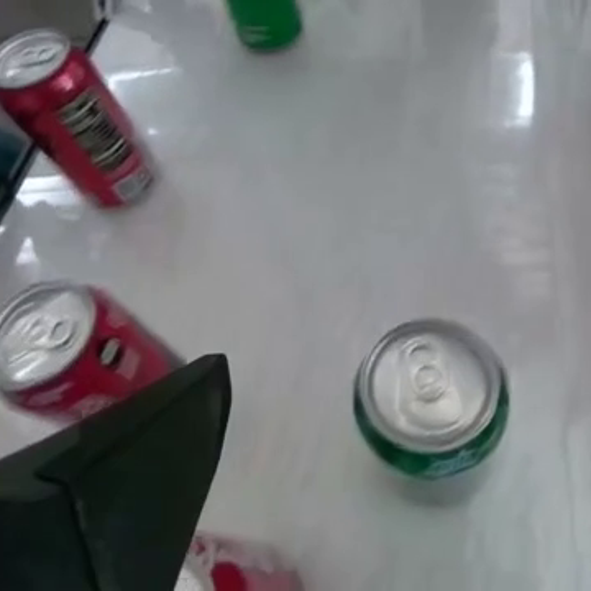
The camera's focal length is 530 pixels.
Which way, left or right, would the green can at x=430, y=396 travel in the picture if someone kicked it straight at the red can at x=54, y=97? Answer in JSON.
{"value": "left"}
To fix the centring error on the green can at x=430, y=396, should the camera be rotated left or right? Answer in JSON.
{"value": "right"}
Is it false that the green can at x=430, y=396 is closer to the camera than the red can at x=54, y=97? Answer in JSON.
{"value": "no"}
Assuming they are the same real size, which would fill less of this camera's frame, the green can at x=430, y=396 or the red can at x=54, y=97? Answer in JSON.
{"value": "the red can"}
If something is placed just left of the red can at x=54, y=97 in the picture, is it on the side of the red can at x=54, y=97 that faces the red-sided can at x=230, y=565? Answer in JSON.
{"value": "no"}
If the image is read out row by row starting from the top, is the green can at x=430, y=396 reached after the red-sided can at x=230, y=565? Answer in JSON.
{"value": "no"}
